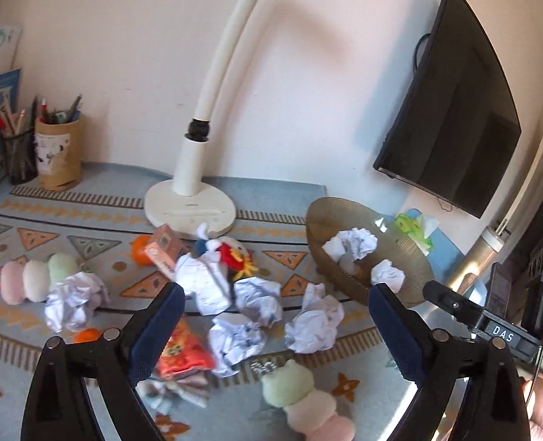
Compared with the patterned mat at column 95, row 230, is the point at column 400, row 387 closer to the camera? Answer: Yes.
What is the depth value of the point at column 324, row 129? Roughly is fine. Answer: Its depth is about 48 centimetres.
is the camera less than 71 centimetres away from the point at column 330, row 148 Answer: Yes.
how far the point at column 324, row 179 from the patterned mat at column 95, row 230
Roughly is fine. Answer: That's roughly 50 centimetres.
